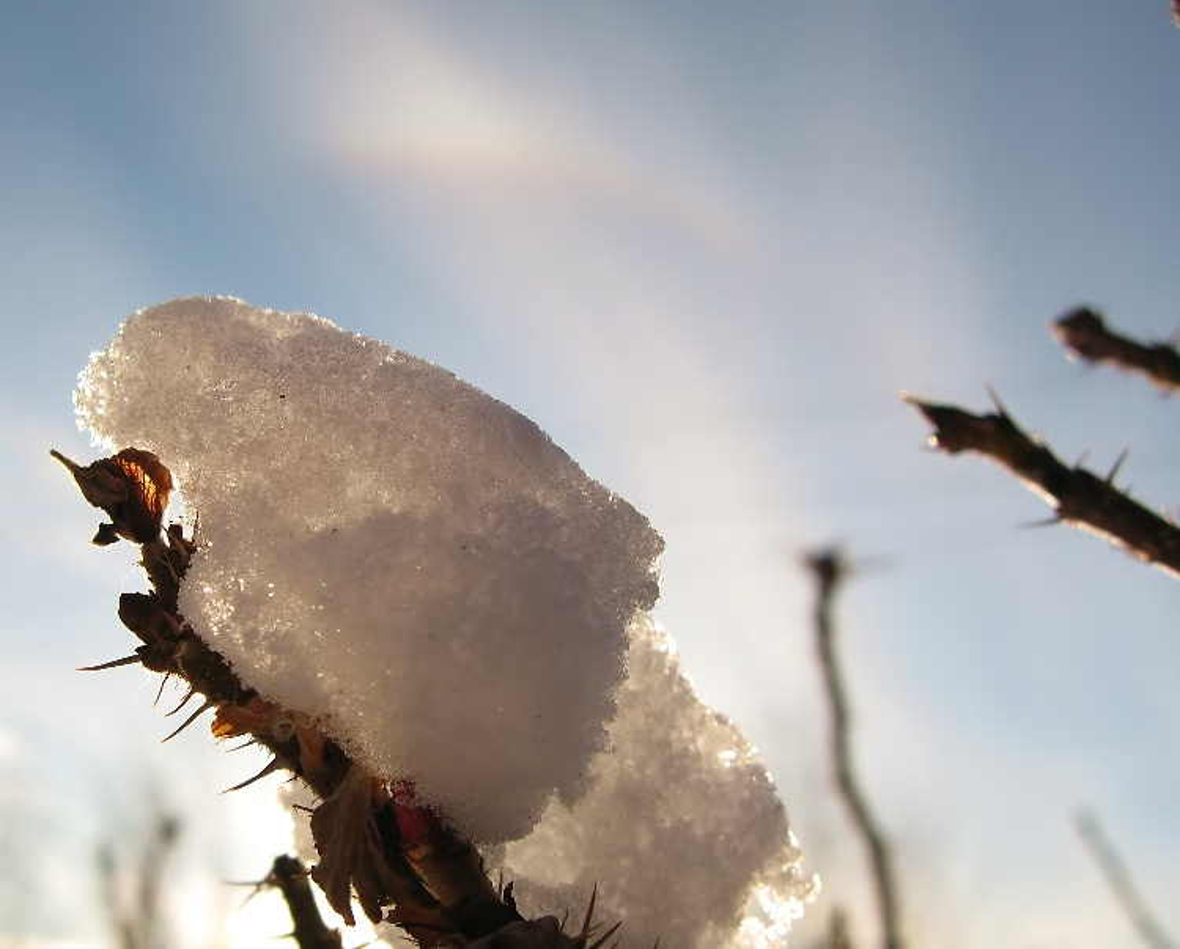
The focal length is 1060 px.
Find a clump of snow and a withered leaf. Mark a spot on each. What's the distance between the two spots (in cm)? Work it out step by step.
Clump of snow: at (387, 548), depth: about 13.7 cm
Withered leaf: at (351, 849), depth: about 11.8 cm
Difference across the image: about 3.2 cm
Depth difference = 13.7 - 11.8 = 1.9 cm
Distance = sqrt(difference across the image^2 + depth difference^2) = sqrt(3.2^2 + 1.9^2) = 3.7 cm
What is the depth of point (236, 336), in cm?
15.4
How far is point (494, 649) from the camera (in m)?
0.135
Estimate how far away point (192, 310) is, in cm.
15.6
